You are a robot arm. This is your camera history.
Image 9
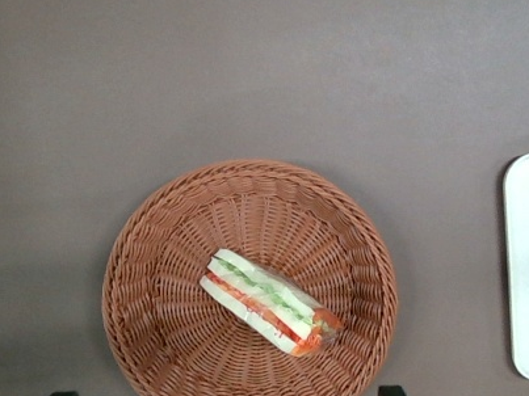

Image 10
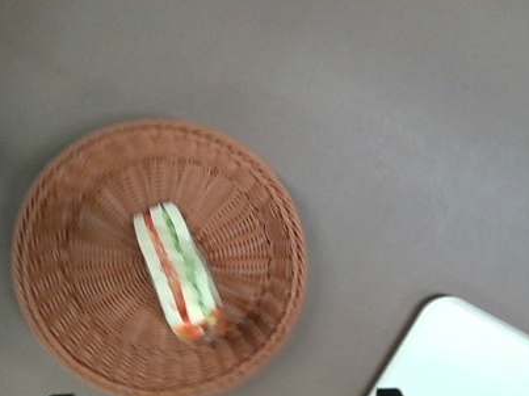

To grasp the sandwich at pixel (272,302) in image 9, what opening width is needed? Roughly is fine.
approximately 2 inches

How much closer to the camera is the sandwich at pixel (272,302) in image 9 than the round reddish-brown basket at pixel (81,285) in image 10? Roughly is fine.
3 inches

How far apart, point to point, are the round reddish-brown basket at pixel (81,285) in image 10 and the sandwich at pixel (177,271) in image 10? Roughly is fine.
approximately 6 inches

